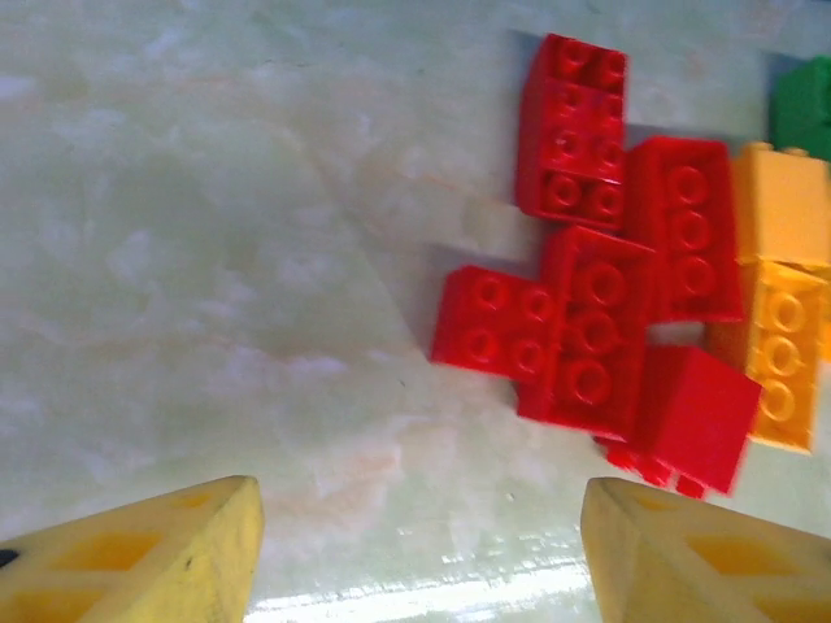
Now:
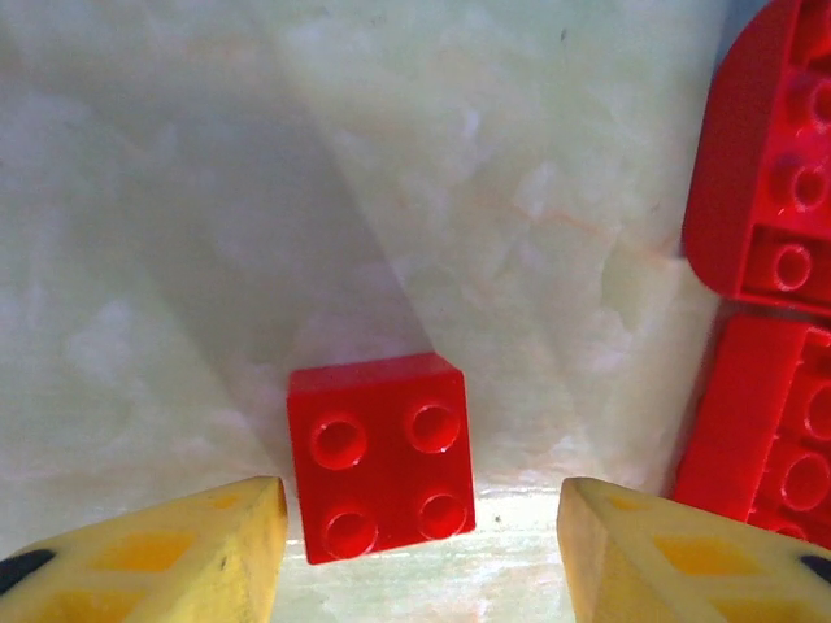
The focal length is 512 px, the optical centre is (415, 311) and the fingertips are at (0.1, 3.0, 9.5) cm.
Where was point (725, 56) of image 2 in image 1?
[526, 80]
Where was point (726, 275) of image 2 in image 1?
[530, 202]
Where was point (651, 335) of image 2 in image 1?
[498, 252]
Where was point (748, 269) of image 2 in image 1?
[542, 197]
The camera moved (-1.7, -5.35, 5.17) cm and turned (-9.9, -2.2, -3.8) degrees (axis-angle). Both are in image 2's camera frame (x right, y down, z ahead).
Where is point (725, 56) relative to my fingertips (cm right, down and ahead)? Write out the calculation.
In image 1: (526, 80)
Lens distortion: small
With the camera's turn undone = (526, 80) rotated by (9.9, 2.2, 3.8) degrees = (579, -30)
Disparity in x = 579 − 725 = -146 px
Pixels from centre = 579 − 415 = 164 px
Depth = (focal length × move right − pixels from centre × move ahead) / disparity = (512 × (-1.7) − 164 × 5.17) / (-146) = (-870.4 − 847.88) / (-146) = -1718.28 / (-146) = 11.8 cm
Right of the camera = (x − centre x) × depth / focal length = (725 − 415) × 11.8 / 512 = 7.1 cm
Down from the camera = (y − centre y) × depth / focal length = (56 − 311) × 11.8 / 512 = -5.9 cm
From the fingertips = (right, down, depth) − fingertips = (7.1, -5.9, 11.8) − (0.1, 3.0, 9.5) = (7.0, -8.9, 2.3) cm
Would closing now pinch that exact spot? no
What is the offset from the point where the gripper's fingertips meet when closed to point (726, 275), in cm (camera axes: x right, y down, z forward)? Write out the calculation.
In image 1: (530, 202)
Lens distortion: small
With the camera's turn undone = (530, 202) rotated by (9.9, 2.2, 3.8) degrees = (568, 113)
Disparity in y = 113 − 275 = -162 px
Pixels from centre = 113 − 311 = -198 px
Depth = (focal length × move down − pixels from centre × move ahead) / disparity = (512 × (-5.35) − (-198) × 5.17) / (-162) = (-2739.2 − (-1023.66)) / (-162) = -1715.54 / (-162) = 10.6 cm
Right of the camera = (x − centre x) × depth / focal length = (726 − 415) × 10.6 / 512 = 6.4 cm
Down from the camera = (y − centre y) × depth / focal length = (275 − 311) × 10.6 / 512 = -0.7 cm
From the fingertips = (right, down, depth) − fingertips = (6.4, -0.7, 10.6) − (0.1, 3.0, 9.5) = (6.3, -3.7, 1.1) cm
Would closing now pinch that exact spot? no
